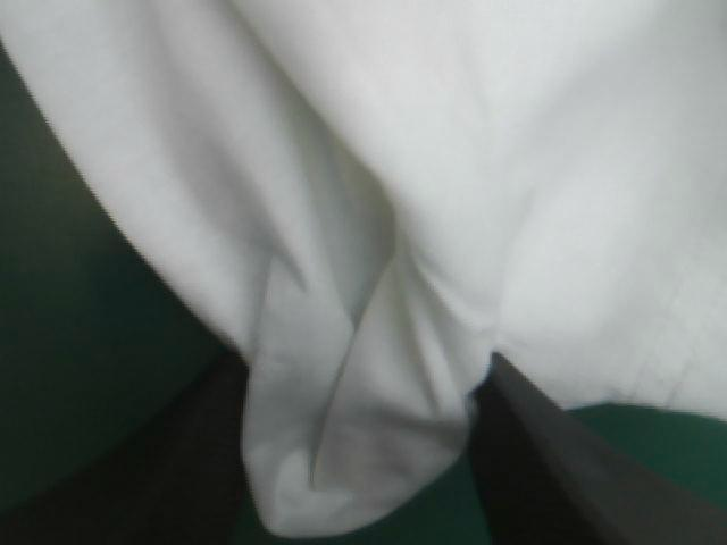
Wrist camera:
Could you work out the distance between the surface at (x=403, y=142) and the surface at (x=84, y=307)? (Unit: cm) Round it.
My estimate is 7 cm.
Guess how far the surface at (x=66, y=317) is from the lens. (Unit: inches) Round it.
The surface at (x=66, y=317) sits about 4 in away.
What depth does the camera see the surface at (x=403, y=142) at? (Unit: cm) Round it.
Somewhere near 9 cm.
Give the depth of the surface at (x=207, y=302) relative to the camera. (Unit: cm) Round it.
Its depth is about 11 cm.
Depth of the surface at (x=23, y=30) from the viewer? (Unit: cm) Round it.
It's about 9 cm away.
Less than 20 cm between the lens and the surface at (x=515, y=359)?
Yes.
